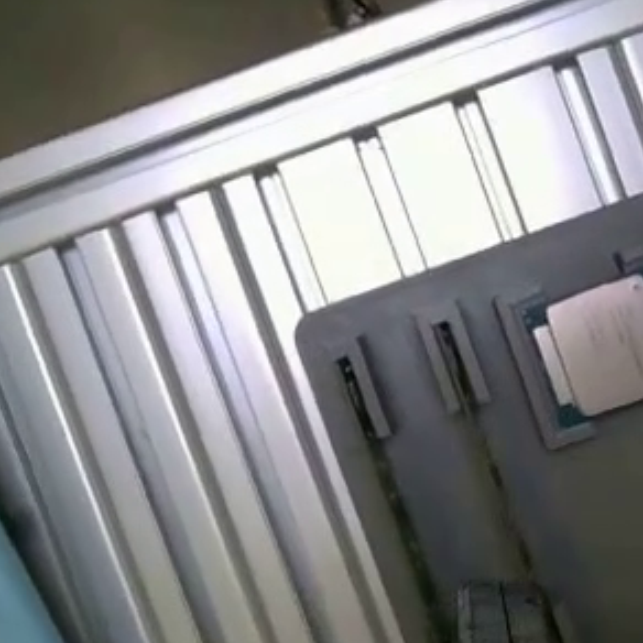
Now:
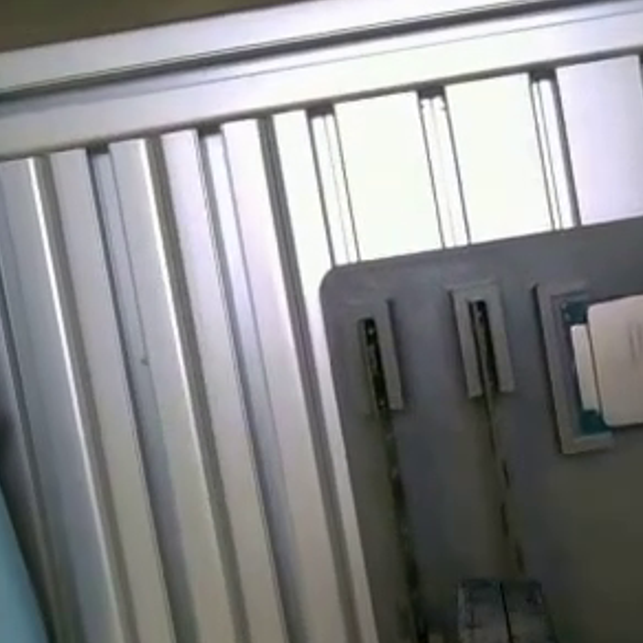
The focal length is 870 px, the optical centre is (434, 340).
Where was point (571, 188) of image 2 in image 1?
[512, 199]
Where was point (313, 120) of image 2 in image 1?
[261, 181]
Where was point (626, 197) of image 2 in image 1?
[565, 198]
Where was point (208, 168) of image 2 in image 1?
[171, 244]
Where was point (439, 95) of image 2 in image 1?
[373, 137]
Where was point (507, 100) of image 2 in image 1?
[437, 129]
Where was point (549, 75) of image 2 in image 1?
[473, 99]
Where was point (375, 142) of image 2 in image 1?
[322, 191]
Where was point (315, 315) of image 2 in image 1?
[296, 364]
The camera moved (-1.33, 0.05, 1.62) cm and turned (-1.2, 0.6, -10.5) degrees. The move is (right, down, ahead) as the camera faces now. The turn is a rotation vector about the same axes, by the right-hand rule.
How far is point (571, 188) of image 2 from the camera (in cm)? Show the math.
In image 1: (512, 199)
Lens distortion: small
With the camera's turn undone = (512, 199) rotated by (1.2, -0.6, 10.5) degrees = (529, 196)
Parallax in x = 529 − 571 = -42 px
Pixels from centre = 529 − 434 = 95 px
Depth = (focal length × move right − pixels from centre × move ahead) / parallax = (870 × (-1.33) − 95 × 1.62) / (-42) = (-1157.1 − 153.9) / (-42) = -1311 / (-42) = 31.2 cm
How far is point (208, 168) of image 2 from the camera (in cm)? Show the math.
In image 1: (171, 244)
Lens distortion: small
With the camera's turn undone = (171, 244) rotated by (1.2, -0.6, 10.5) degrees = (184, 178)
Parallax in x = 184 − 208 = -24 px
Pixels from centre = 184 − 434 = -250 px
Depth = (focal length × move right − pixels from centre × move ahead) / parallax = (870 × (-1.33) − (-250) × 1.62) / (-24) = (-1157.1 − (-405)) / (-24) = -752.1 / (-24) = 31.3 cm
